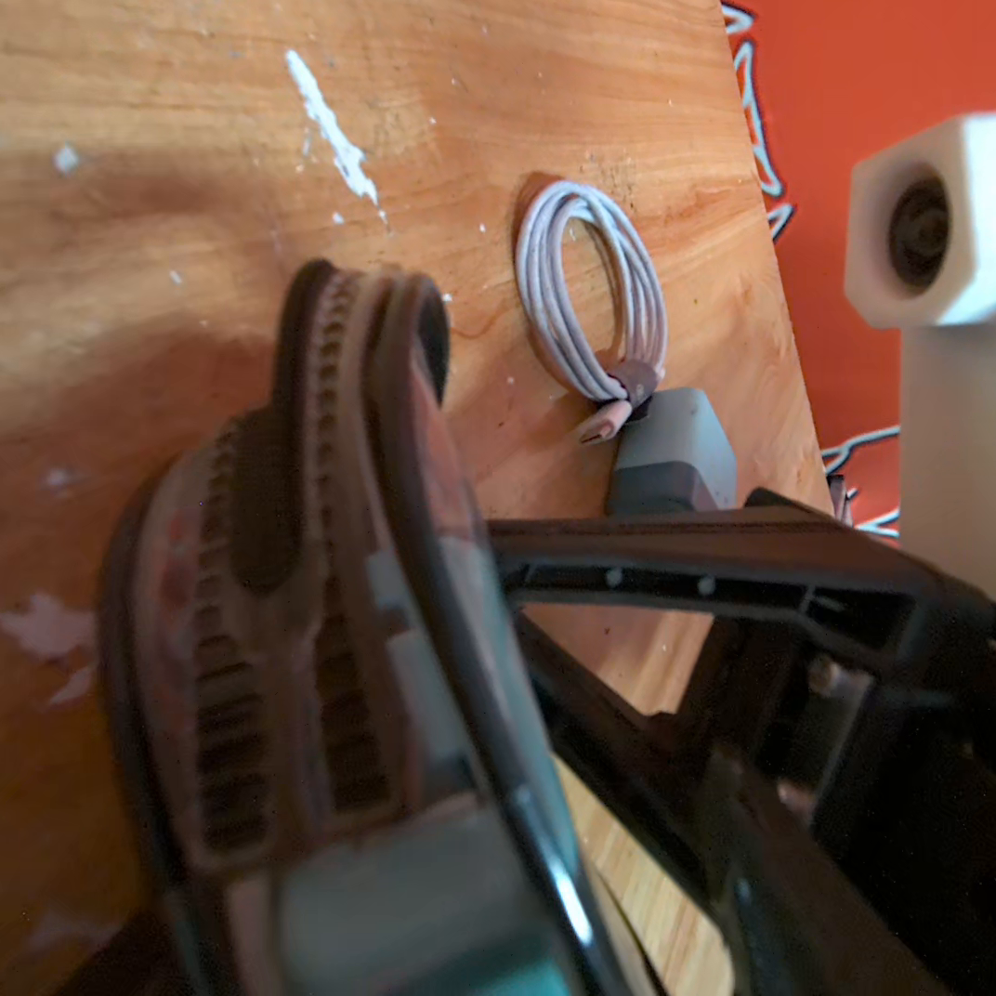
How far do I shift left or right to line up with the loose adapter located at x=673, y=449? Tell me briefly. Estimate: 0.048 meters to the right.
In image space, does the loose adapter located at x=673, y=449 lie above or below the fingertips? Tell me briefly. The loose adapter located at x=673, y=449 appears above the fingertips in the picture.
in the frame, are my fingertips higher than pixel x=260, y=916 Yes.
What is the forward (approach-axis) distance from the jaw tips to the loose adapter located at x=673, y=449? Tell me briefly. About 0.094 meters, forward only.
